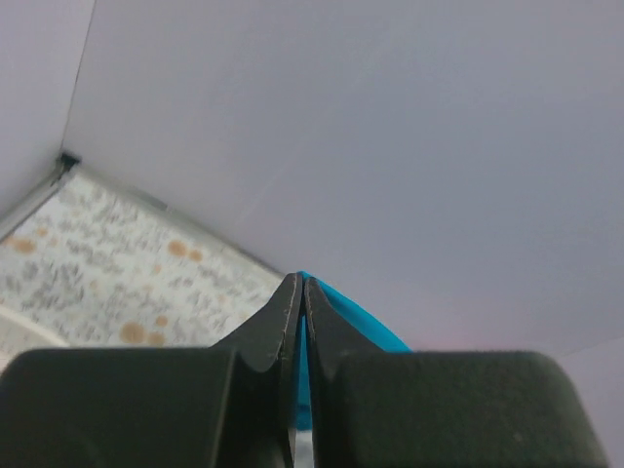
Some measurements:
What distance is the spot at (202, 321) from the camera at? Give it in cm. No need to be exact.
Approx. 72 cm.
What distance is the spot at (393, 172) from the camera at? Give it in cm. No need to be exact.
Approx. 69 cm.
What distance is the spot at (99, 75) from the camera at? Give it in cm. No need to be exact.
Approx. 64 cm.
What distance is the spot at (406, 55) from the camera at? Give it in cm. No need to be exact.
Approx. 56 cm.
